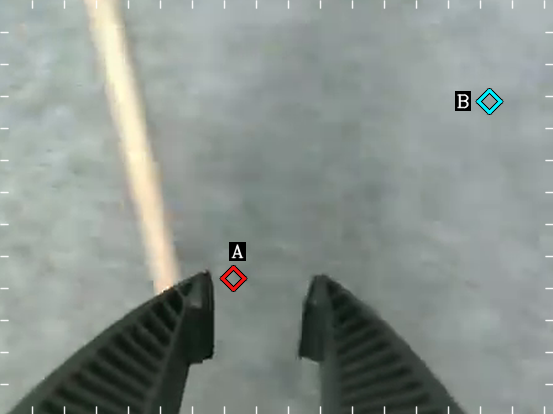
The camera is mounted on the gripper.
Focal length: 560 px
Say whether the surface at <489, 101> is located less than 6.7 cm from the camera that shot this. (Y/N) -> N
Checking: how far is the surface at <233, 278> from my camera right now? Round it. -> 16 cm.
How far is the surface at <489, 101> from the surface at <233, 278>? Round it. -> They're about 9 cm apart.
